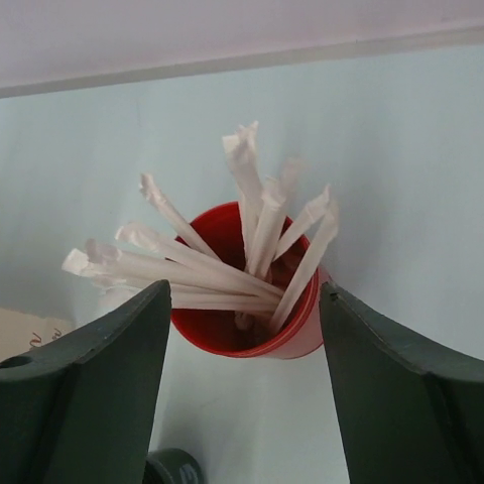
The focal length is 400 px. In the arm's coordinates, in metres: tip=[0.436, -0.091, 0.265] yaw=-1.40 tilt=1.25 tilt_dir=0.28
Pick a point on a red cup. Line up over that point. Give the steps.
Red cup: at (253, 327)
Where the gripper would land: (299, 327)
Gap right in the image ≈ -0.069 m
Gap up in the image ≈ 0.021 m
Image right, in the arm's axes = (cos(yaw), sin(yaw)) = (cos(-1.40), sin(-1.40)) = (0.170, -0.985)
Image up, in the arm's axes = (-sin(yaw), cos(yaw)) = (0.985, 0.170)
Move = gap right × image right + gap up × image up = -0.069 × (0.170, -0.985) + 0.021 × (0.985, 0.170) = (0.009, 0.072) m
Goal = tip + move = (0.436, -0.091) + (0.009, 0.072) = (0.445, -0.019) m
Distance to move = √(0.009² + 0.072²) = 0.073 m
Lined up already (within 0.02 m)? 0.073 ≥ 0.02, so no
